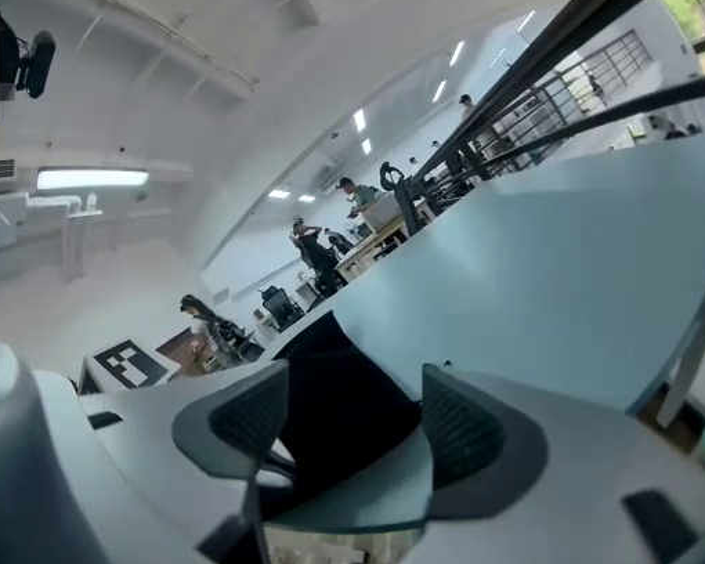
From the viewpoint, the spot at pixel column 184, row 191 is farther than the bag at column 342, row 393 by approximately 2.41 meters.
The photo places the spot at pixel column 353, row 98 at a depth of 1.99 meters.
The camera sees the spot at pixel column 525, row 263 at a depth of 0.21 meters.
Between the spot at pixel column 181, row 290 and the spot at pixel column 355, row 320, the greater distance from the camera belongs to the spot at pixel column 181, row 290.
The z-distance from the camera to the spot at pixel column 473, row 308 is 0.23 meters.
